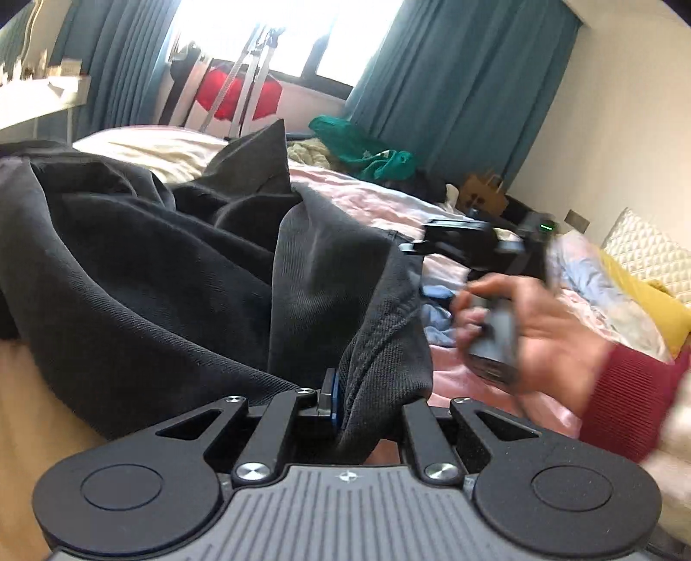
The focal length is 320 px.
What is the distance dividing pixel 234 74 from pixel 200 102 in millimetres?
228

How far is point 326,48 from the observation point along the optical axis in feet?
4.931

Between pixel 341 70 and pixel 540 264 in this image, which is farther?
pixel 341 70

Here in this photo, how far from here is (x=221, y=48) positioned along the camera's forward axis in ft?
4.398

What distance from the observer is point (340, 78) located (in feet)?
5.358

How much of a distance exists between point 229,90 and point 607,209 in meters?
2.006

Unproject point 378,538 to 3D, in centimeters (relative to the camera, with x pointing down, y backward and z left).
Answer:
(4.0, -4.3, -0.5)

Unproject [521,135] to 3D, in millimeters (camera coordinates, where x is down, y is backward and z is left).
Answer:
(-1190, -1851, -1233)

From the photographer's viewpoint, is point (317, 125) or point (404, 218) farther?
point (317, 125)

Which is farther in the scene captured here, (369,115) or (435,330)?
(369,115)

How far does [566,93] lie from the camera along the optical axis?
1559 mm

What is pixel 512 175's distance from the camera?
6.701 feet

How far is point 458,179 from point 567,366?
6.644 feet

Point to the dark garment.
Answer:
(173, 268)

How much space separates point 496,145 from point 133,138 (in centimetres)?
216.0

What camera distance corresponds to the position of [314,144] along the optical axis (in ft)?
4.865

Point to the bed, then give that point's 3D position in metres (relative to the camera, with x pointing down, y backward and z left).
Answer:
(372, 194), at (-0.240, -0.702, -0.050)

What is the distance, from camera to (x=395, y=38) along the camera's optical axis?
4.397ft

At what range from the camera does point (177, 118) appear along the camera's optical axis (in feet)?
3.059
